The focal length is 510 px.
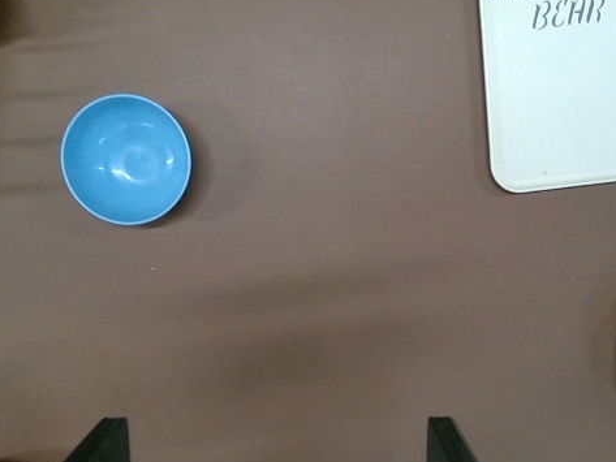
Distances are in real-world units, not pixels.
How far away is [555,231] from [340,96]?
0.969ft

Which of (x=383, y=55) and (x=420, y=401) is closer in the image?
(x=383, y=55)

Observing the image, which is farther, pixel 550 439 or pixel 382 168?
pixel 550 439

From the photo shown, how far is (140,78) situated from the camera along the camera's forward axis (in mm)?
562

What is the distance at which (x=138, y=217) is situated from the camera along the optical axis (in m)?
0.55

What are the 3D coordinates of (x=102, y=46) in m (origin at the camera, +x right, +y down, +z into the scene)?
(-0.227, -0.204, 0.558)

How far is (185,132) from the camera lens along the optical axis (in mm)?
569

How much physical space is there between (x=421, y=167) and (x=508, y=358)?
0.836ft

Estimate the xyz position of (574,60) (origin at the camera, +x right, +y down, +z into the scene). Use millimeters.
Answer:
(301, -192, 564)

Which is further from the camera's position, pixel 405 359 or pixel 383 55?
pixel 405 359

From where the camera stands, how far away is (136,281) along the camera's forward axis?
58.7 cm

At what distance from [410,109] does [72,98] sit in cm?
37.9

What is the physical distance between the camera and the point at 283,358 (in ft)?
1.97

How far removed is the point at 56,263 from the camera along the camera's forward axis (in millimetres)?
584

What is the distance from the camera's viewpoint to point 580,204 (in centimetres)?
58.4

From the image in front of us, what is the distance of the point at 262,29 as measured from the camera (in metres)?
0.56

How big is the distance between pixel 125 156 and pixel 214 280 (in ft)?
0.56

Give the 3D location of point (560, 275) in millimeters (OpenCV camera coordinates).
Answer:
(300, 53, 593)

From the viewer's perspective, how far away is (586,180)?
57.9 centimetres

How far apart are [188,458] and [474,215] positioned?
45.2 cm

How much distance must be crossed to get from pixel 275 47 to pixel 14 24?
28.7 centimetres
